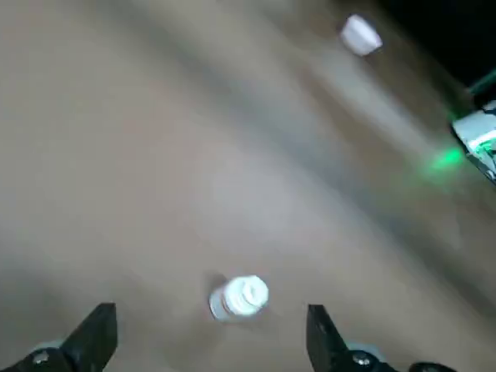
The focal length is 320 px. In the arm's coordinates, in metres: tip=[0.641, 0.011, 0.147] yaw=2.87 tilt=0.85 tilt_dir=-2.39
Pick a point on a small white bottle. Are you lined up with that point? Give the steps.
Small white bottle: pixel (242, 296)
Where the gripper would land, going straight down: (133, 349)
Offset right in the image ≈ 0.075 m
Offset up in the image ≈ 0.043 m
Image right, in the arm's axes = (cos(yaw), sin(yaw)) = (cos(2.87), sin(2.87)) = (-0.963, 0.268)
Image up, in the arm's axes = (-sin(yaw), cos(yaw)) = (-0.268, -0.963)
Move = offset right * image right + offset up * image up = 0.075 * (-0.963, 0.268) + 0.043 * (-0.268, -0.963) = (-0.084, -0.021) m
Goal = tip + move = (0.641, 0.011) + (-0.084, -0.021) = (0.557, -0.010) m
Length of the move = sqrt((-0.084)^2 + (-0.021)^2) = 0.087 m
Lined up (within 0.02 m)? 0.087 >= 0.02, so no
